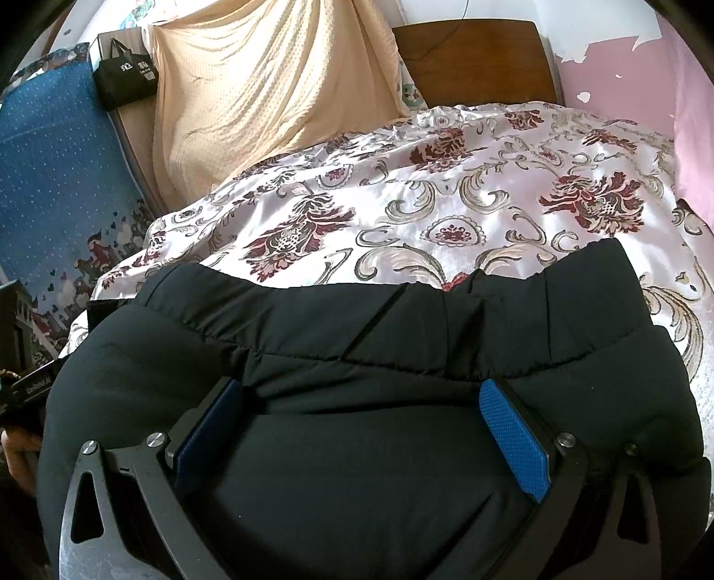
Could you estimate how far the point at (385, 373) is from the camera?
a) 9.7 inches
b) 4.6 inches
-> b
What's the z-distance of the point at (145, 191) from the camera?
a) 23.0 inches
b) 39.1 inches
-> b
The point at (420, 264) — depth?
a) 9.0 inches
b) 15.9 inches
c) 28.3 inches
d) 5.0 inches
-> a
